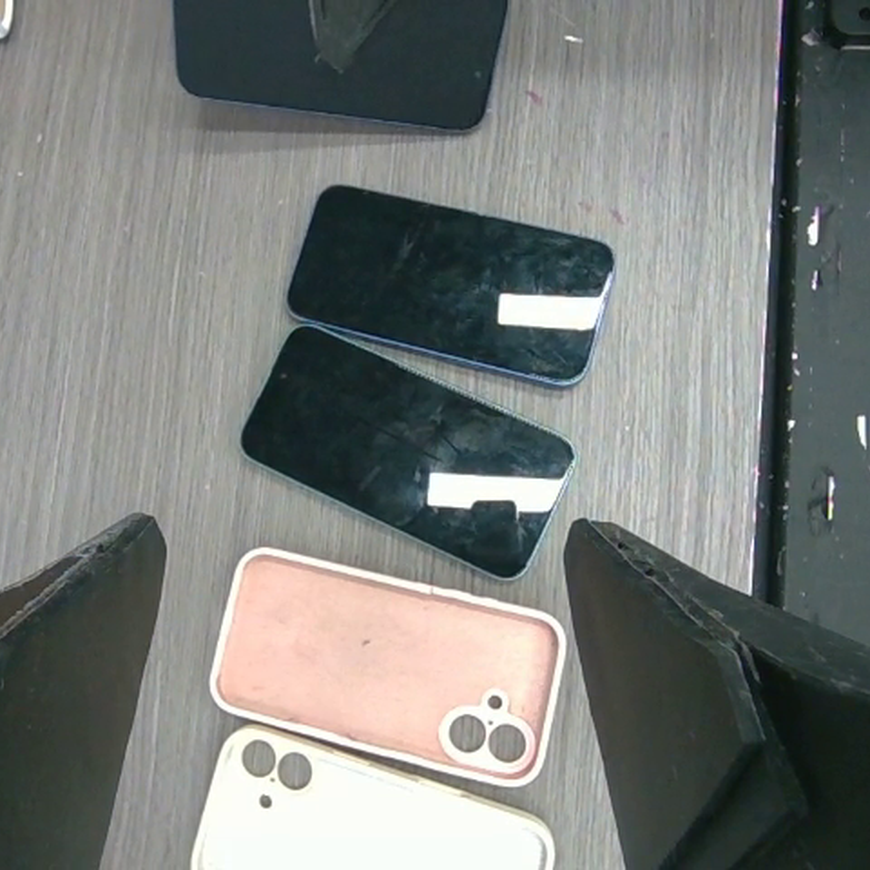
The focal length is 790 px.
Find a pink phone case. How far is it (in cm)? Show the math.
Position in the image: (388, 666)
Endpoints: (224, 625), (553, 707)
Apparent size = sqrt((553 - 224)^2 + (707 - 625)^2) = 339 px
Real size: about 15.4 cm
Distance = focal length * real size / apparent size = 790 * 15.4 / 339 = 35.9 cm
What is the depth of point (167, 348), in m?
0.39
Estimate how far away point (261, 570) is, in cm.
36.8
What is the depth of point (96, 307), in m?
0.40
